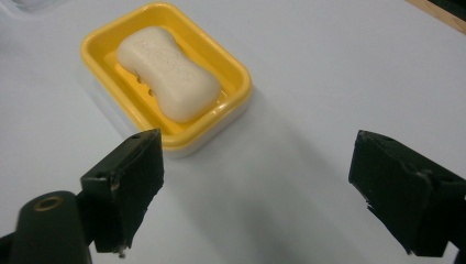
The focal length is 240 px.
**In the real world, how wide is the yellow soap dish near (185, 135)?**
Best guess: 9.2 cm.

